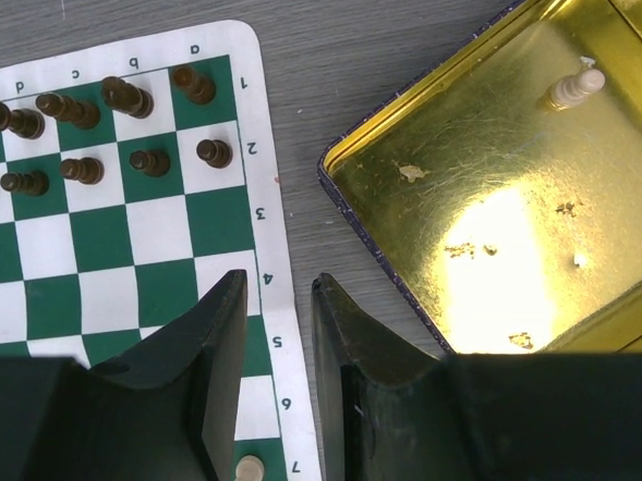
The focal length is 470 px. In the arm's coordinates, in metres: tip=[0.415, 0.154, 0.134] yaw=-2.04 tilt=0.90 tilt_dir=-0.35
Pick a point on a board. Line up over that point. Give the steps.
Board: at (51, 274)
Where the gripper would land: (310, 260)
Error right in the picture ≈ -0.158 m
Error up in the picture ≈ -0.011 m
Picture right, in the arm's axes = (cos(yaw), sin(yaw)) = (cos(-2.04), sin(-2.04)) = (-0.452, -0.892)
Picture up, in the arm's axes = (-sin(yaw), cos(yaw)) = (0.892, -0.452)
Move = error right × picture right + error up × picture up = -0.158 × (-0.452, -0.892) + (-0.011) × (0.892, -0.452) = (0.062, 0.146) m
Target = tip + move = (0.415, 0.154) + (0.062, 0.146) = (0.477, 0.300) m
Distance to move = √(0.062² + 0.146²) = 0.159 m
Lined up already (within 0.02 m)? 0.159 ≥ 0.02, so no
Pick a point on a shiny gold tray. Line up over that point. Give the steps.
Shiny gold tray: at (552, 222)
Where the gripper would land: (310, 260)
Error right in the picture ≈ 0.126 m
Error up in the picture ≈ 0.020 m
Picture right, in the arm's axes = (cos(yaw), sin(yaw)) = (cos(-2.04), sin(-2.04)) = (-0.452, -0.892)
Picture up, in the arm's axes = (-sin(yaw), cos(yaw)) = (0.892, -0.452)
Move = error right × picture right + error up × picture up = 0.126 × (-0.452, -0.892) + 0.020 × (0.892, -0.452) = (-0.039, -0.121) m
Target = tip + move = (0.415, 0.154) + (-0.039, -0.121) = (0.376, 0.033) m
Distance to move = √((-0.039)² + (-0.121)²) = 0.127 m
Lined up already (within 0.02 m)? 0.127 ≥ 0.02, so no
